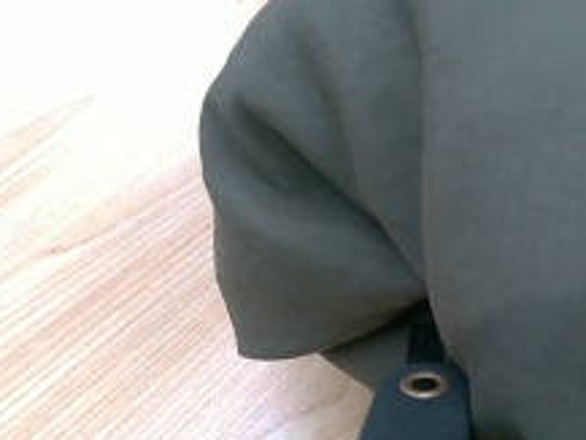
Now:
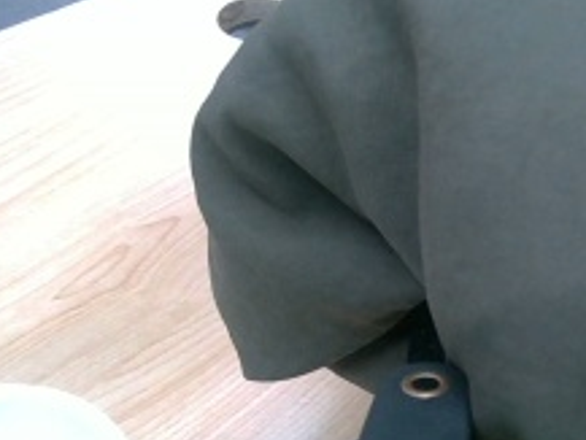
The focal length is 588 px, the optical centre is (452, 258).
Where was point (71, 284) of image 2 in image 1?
out of view
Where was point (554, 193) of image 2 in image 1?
moved
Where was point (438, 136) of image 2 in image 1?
moved
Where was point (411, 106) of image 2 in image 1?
moved
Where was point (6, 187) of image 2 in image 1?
out of view
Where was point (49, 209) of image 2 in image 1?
out of view
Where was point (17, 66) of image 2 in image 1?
out of view
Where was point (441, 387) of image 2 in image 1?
on the gripper
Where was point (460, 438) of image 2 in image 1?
on the gripper
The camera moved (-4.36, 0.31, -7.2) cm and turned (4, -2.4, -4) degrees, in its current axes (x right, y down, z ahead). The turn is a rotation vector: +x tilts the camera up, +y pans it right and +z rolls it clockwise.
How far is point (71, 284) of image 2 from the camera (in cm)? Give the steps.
In image 1: out of view, so can't triangulate
Estimated depth ≈ 25.3 cm
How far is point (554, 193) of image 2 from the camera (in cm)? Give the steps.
In image 1: it moved, so can't triangulate
Estimated depth ≈ 7.0 cm
